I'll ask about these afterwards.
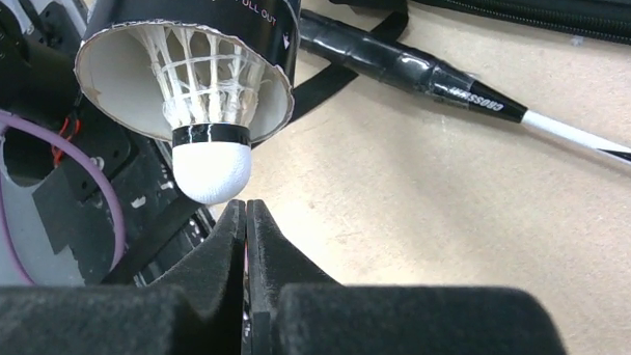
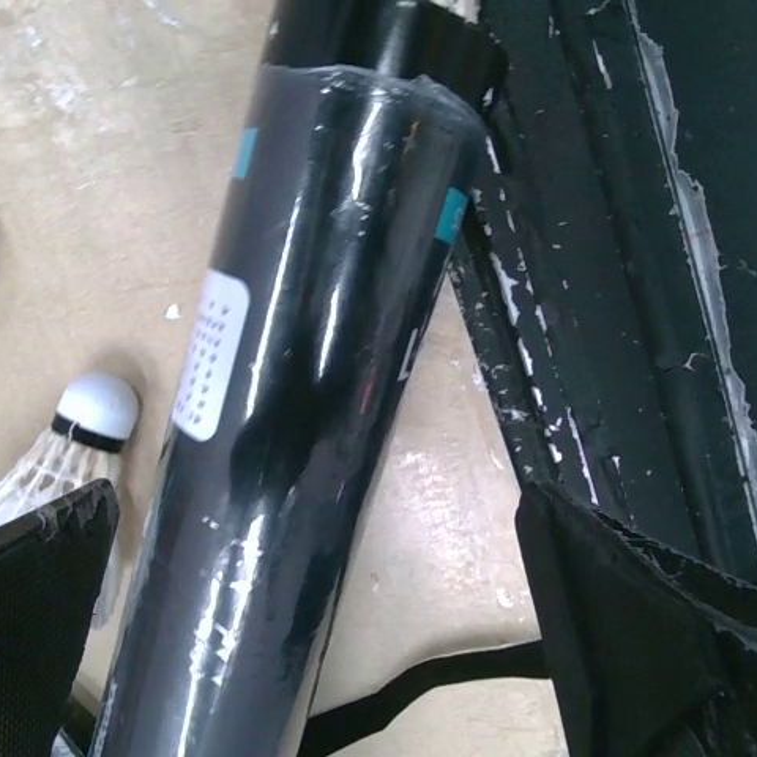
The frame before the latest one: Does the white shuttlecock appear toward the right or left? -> Left
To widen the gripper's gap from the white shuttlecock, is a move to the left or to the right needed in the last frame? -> Right
